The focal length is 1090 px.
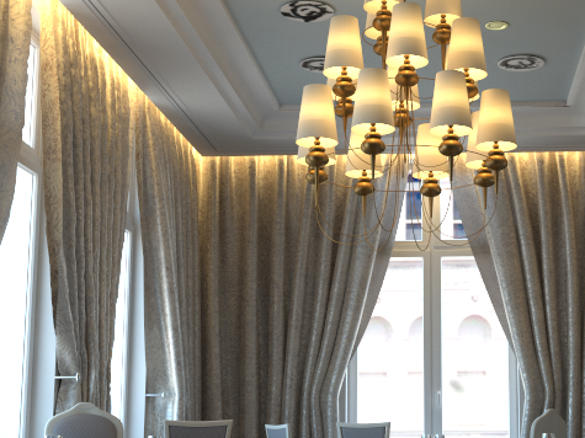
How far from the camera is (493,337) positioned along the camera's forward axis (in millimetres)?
18204

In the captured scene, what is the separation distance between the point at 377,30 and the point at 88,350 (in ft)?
11.3

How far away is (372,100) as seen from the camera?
6364 millimetres

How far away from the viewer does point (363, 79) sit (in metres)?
6.43

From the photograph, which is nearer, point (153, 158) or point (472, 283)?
point (153, 158)

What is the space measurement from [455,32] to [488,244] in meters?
5.33

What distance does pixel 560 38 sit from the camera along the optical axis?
9.14 meters

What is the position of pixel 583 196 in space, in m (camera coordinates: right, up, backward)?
(3.19, 0.26, -11.78)

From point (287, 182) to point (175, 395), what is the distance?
289cm

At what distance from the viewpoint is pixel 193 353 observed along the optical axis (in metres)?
11.4

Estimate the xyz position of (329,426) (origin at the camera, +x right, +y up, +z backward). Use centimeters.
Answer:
(38, -216, -1136)

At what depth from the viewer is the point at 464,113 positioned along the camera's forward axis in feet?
20.8

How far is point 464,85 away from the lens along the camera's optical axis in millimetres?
6431

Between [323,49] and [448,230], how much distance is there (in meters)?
9.53

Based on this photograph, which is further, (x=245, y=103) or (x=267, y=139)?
(x=267, y=139)

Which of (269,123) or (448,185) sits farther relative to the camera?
(448,185)

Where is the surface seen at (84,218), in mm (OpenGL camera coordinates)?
(-1578, 0, -8623)

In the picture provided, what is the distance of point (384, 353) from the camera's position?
18.4 meters

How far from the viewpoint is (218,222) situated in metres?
12.2

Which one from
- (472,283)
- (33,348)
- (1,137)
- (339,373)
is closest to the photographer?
(1,137)

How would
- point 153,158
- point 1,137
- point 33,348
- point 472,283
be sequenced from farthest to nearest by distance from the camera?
point 472,283 > point 153,158 > point 33,348 > point 1,137

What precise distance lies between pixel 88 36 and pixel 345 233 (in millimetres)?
3934

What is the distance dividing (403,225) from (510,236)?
7.24 meters
